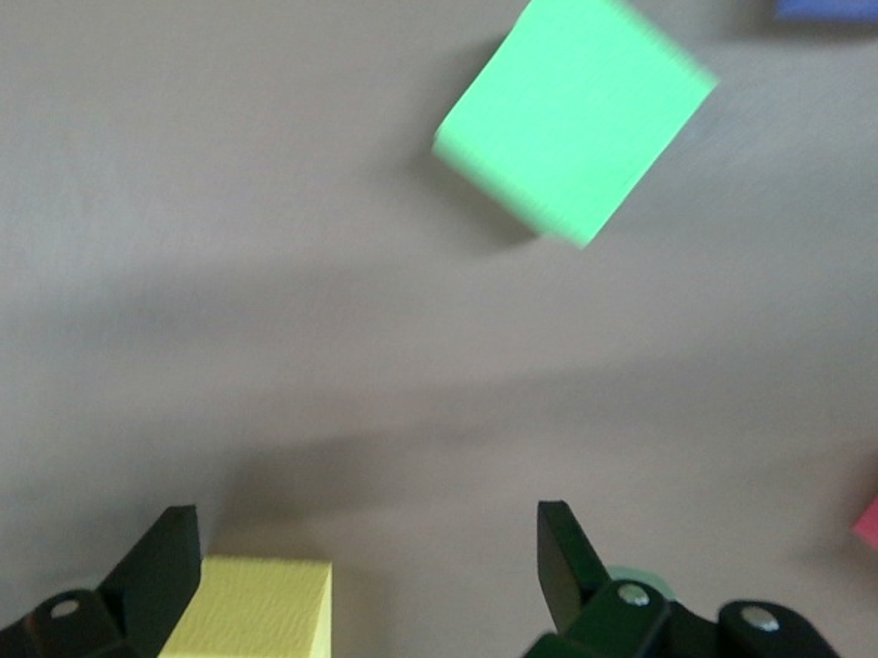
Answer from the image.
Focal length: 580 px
To line the gripper up with the yellow block at pixel (252, 606), it needs to move 2.0 inches left.
Compared with the jaws, the green block at pixel (586, 91) is off to the right.
The estimated depth of the green block at pixel (586, 91) from the camera is 6.8 inches.
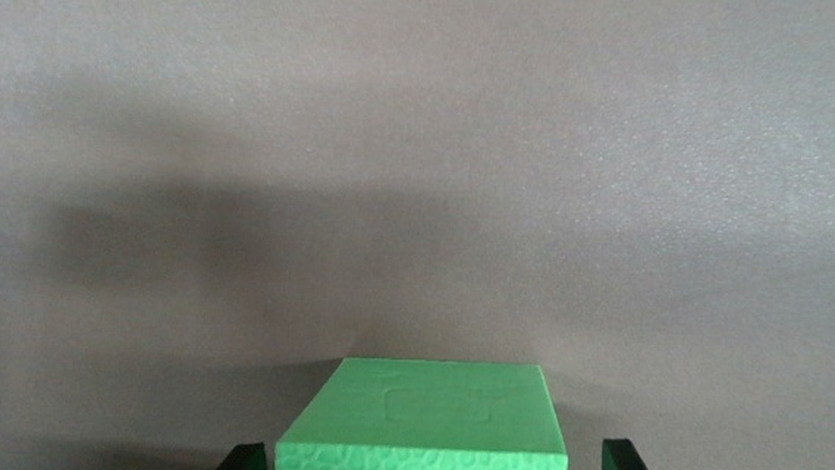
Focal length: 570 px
The estimated depth of the green block from the camera is 4.4 inches.
